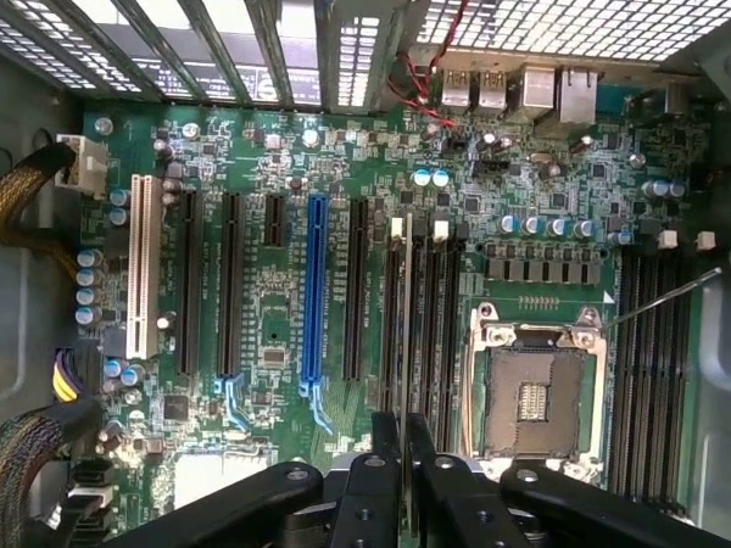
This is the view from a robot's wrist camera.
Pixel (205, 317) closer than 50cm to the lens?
Yes
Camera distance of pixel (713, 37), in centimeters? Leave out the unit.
18.6
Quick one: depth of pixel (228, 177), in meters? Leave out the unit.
0.237
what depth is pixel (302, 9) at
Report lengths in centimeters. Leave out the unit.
14.5
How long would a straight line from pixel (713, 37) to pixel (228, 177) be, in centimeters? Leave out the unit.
21.3
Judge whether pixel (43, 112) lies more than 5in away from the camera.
Yes
